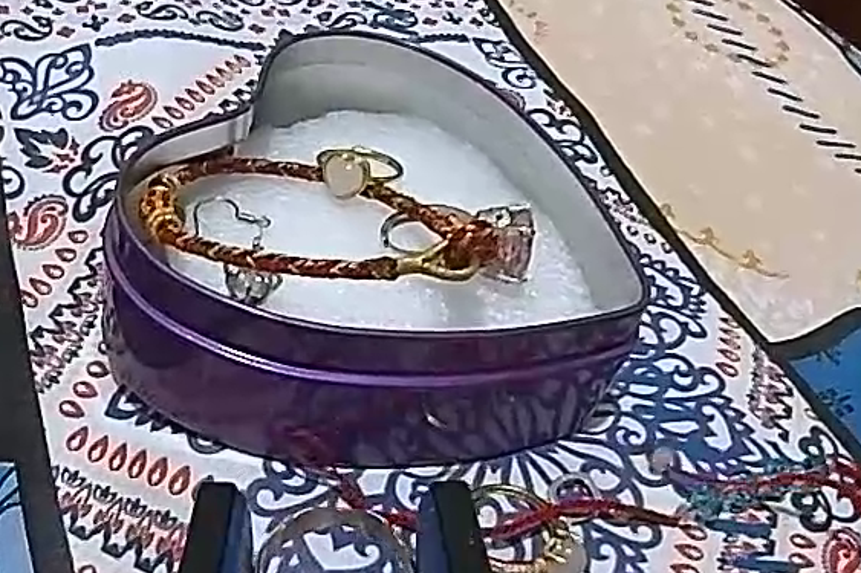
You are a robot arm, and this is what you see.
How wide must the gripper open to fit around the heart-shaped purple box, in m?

0.100 meters.

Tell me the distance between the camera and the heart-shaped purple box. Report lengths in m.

0.156 meters.

